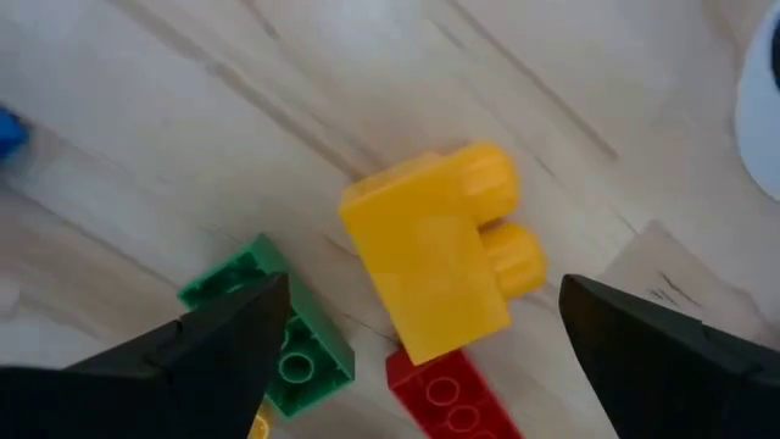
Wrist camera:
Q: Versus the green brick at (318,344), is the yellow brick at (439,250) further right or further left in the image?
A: Right
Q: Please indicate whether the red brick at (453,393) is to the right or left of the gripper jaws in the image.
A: Right
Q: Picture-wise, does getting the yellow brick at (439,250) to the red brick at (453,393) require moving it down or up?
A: Down
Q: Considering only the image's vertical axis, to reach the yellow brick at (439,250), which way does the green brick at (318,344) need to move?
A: Up
